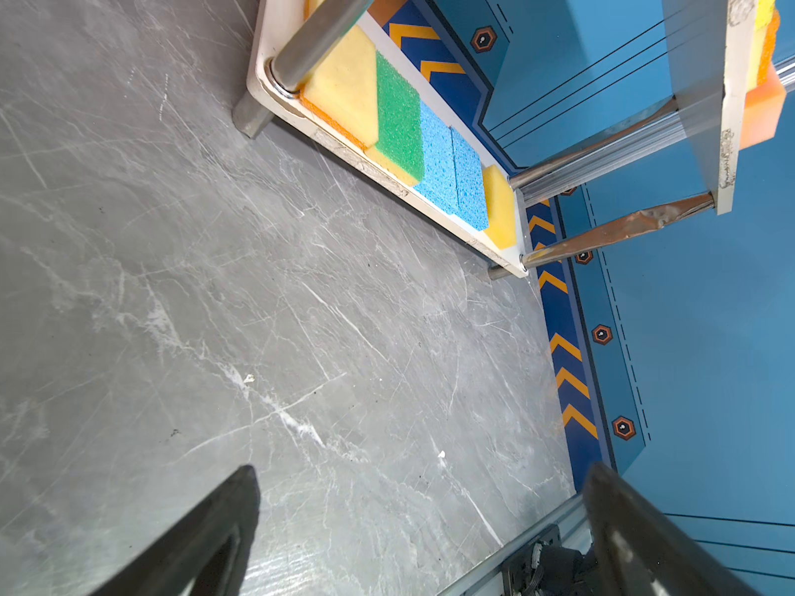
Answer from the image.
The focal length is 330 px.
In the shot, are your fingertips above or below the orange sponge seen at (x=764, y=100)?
Below
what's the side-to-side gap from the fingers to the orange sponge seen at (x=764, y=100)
Right by 30.2cm
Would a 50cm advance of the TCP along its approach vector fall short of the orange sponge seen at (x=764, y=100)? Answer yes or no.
No
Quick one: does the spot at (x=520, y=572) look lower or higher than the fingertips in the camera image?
Lower
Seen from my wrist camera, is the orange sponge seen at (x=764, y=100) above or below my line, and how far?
Up by 9.7cm
